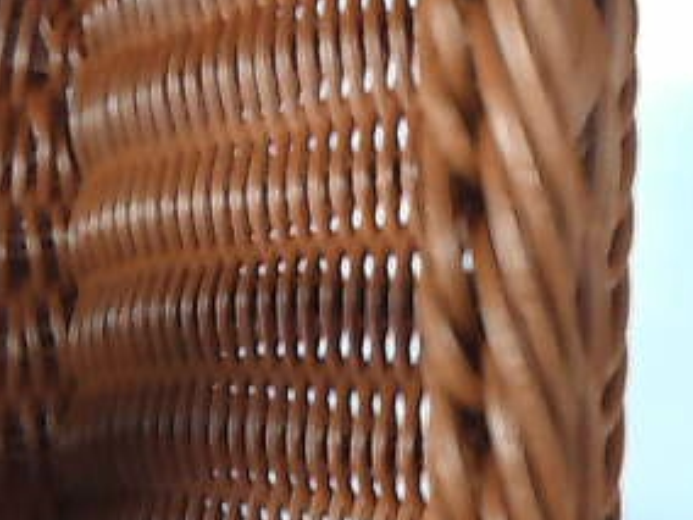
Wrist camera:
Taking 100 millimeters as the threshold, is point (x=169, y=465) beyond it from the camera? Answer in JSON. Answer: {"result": true}
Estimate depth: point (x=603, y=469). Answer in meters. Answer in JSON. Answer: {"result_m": 0.119}
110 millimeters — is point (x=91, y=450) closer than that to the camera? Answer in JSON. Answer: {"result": false}
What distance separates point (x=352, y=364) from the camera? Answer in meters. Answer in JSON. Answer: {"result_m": 0.203}
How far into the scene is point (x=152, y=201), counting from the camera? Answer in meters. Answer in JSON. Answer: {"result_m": 0.249}
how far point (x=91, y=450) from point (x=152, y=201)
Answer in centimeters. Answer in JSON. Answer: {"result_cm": 5.7}
